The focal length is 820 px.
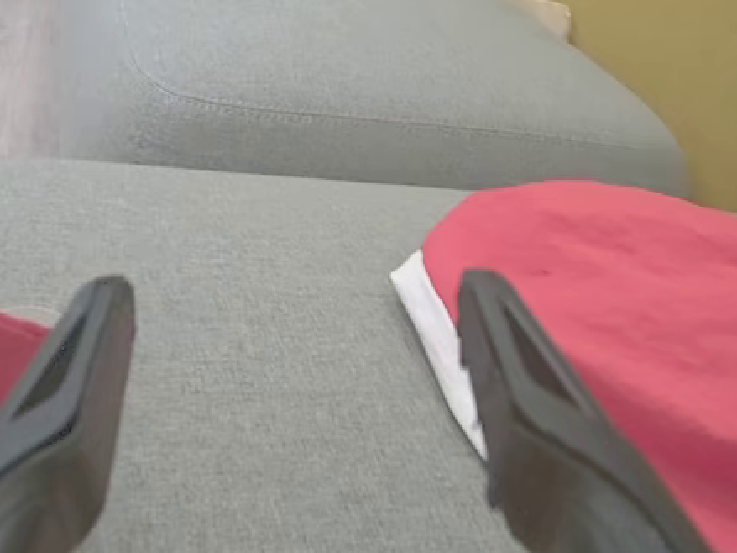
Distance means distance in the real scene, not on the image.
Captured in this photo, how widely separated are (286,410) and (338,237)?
5.26 inches

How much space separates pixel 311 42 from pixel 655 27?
1.426ft

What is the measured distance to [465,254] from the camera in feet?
1.113

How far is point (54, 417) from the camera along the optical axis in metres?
0.080

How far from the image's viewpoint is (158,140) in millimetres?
613

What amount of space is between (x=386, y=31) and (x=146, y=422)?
1.879 feet

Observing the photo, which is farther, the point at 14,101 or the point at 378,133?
the point at 14,101

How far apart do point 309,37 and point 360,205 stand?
314 mm

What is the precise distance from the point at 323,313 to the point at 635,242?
0.130 metres

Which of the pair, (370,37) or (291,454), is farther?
(370,37)

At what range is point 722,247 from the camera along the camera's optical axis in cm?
34.5

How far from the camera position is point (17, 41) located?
1.417 metres

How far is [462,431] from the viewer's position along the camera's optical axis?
0.299 meters

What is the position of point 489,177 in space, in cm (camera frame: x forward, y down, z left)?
(70.7, -8.5, -10.2)

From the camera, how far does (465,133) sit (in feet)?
2.286

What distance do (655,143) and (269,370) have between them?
2.003ft

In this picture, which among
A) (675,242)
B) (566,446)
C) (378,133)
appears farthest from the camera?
(378,133)

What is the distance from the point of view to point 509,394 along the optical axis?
0.088 m

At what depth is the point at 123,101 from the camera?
62.8cm

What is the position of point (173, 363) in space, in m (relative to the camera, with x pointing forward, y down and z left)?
(0.288, 0.031, 0.069)

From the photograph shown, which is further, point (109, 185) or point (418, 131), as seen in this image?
point (418, 131)

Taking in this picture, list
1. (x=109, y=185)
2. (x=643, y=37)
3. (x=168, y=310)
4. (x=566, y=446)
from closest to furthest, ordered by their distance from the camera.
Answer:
(x=566, y=446) → (x=168, y=310) → (x=109, y=185) → (x=643, y=37)

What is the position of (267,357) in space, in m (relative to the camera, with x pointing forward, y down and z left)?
(0.305, 0.030, 0.037)
